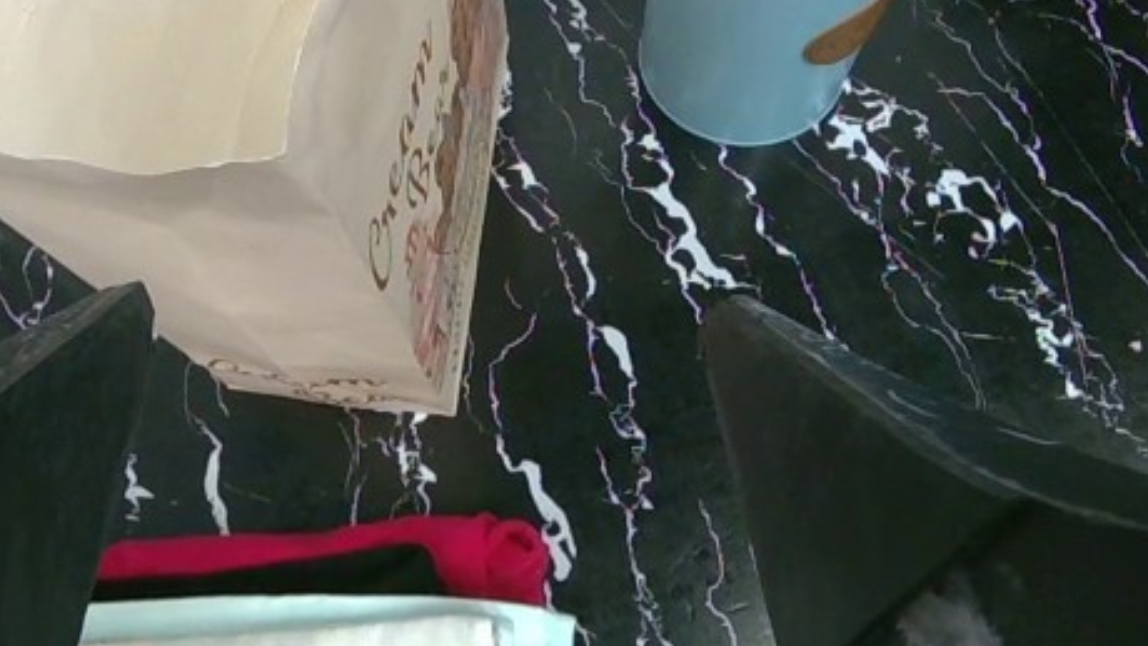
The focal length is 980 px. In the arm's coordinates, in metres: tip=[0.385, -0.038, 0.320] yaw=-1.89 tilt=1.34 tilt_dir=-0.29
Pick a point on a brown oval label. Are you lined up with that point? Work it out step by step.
Brown oval label: at (849, 33)
Going straight down, the gripper lands at: (519, 550)
Error right in the picture ~ 0.148 m
Error up in the picture ~ 0.198 m
Picture right, in the arm's axes = (cos(yaw), sin(yaw)) = (cos(-1.89), sin(-1.89)) = (-0.314, -0.949)
Picture up, in the arm's axes = (-sin(yaw), cos(yaw)) = (0.949, -0.314)
Move = error right * picture right + error up * picture up = 0.148 * (-0.314, -0.949) + 0.198 * (0.949, -0.314) = (0.141, -0.203) m
Goal = tip + move = (0.385, -0.038) + (0.141, -0.203) = (0.526, -0.241) m
Distance to move = sqrt(0.141**2 + (-0.203)**2) = 0.247 m
Lined up (within 0.02 m)? 0.247 >= 0.02, so no
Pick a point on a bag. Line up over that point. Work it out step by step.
Bag: at (218, 83)
Going straight down, the gripper lands at: (519, 550)
Error right in the picture ~ -0.129 m
Error up in the picture ~ 0.194 m
Picture right, in the arm's axes = (cos(yaw), sin(yaw)) = (cos(-1.89), sin(-1.89)) = (-0.314, -0.949)
Picture up, in the arm's axes = (-sin(yaw), cos(yaw)) = (0.949, -0.314)
Move = error right * picture right + error up * picture up = -0.129 * (-0.314, -0.949) + 0.194 * (0.949, -0.314) = (0.225, 0.062) m
Goal = tip + move = (0.385, -0.038) + (0.225, 0.062) = (0.610, 0.024) m
Distance to move = sqrt(0.225**2 + 0.062**2) = 0.233 m
Lined up already (within 0.02 m)? 0.233 >= 0.02, so no
